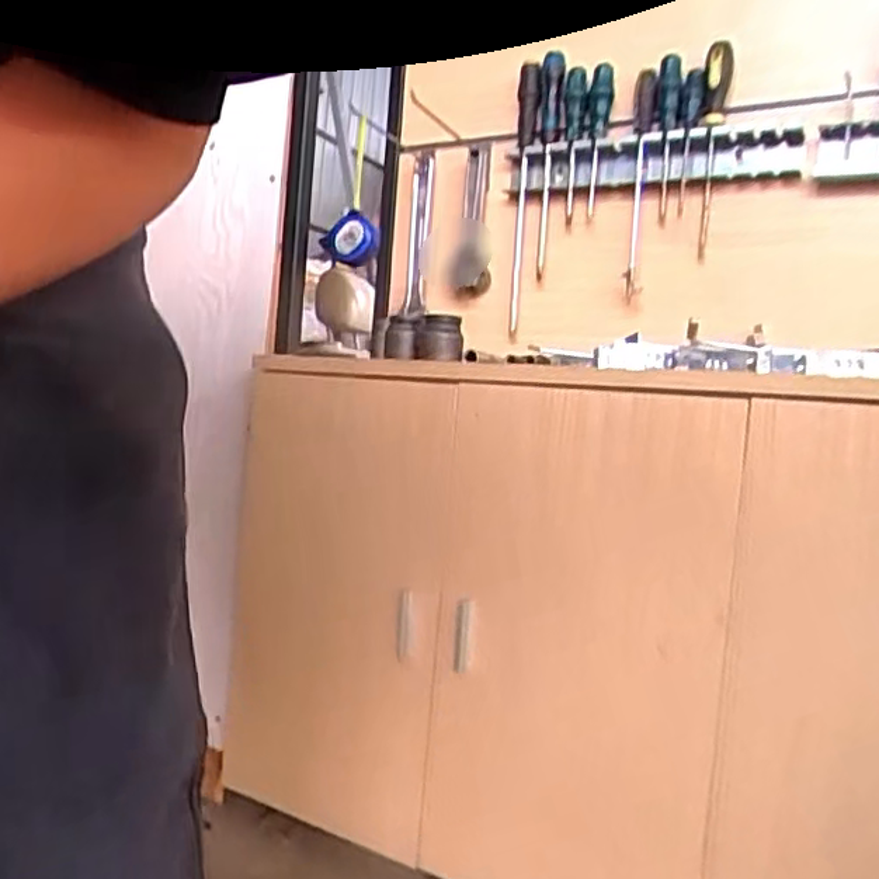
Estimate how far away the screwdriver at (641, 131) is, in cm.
99.8
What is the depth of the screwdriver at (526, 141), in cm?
108.5
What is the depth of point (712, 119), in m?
0.946
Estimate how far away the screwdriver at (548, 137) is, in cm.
106.8
